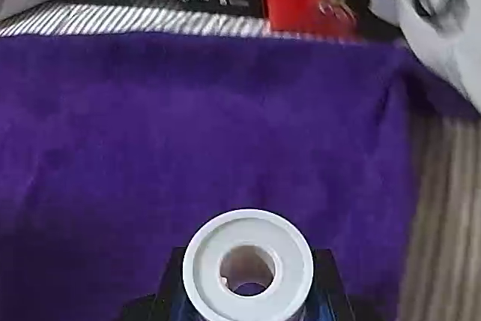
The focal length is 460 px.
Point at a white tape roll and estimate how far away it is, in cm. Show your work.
Pixel: (249, 265)
Edge pixels: (182, 265), (307, 296)
Size in the image = √((307 − 182)² + (296 − 265)²) = 129 px
Physical size ≈ 2.8 cm
Distance from the camera = focal length × physical size / size in the image = 460 × 2.8 / 129 = 10.0 cm
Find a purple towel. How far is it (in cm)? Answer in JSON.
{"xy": [37, 197], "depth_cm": 25.4}
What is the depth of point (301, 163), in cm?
24.7
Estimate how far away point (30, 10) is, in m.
0.406
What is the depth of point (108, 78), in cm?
30.1
